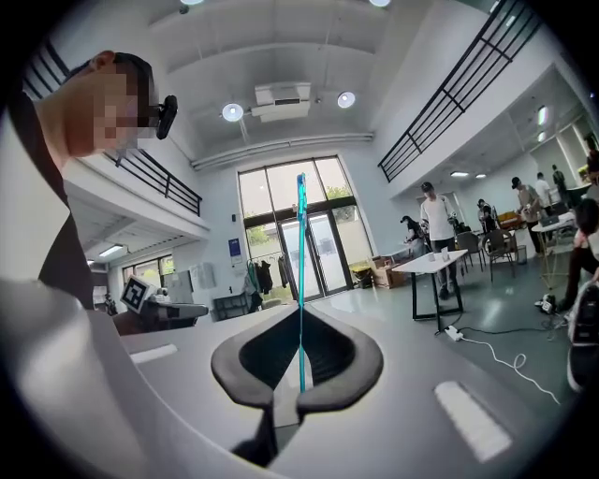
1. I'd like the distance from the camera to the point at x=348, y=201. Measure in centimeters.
The distance from the camera to the point at x=348, y=201 is 421cm.
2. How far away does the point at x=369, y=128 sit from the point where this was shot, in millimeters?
The distance between the lens and the point at x=369, y=128 is 4004mm.
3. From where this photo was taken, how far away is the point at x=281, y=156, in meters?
Seen from the camera, the point at x=281, y=156 lies at a depth of 4.07m.
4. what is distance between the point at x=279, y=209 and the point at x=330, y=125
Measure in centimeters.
The point at x=279, y=209 and the point at x=330, y=125 are 364cm apart.
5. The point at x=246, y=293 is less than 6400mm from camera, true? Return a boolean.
true
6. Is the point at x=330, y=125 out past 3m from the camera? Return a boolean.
true
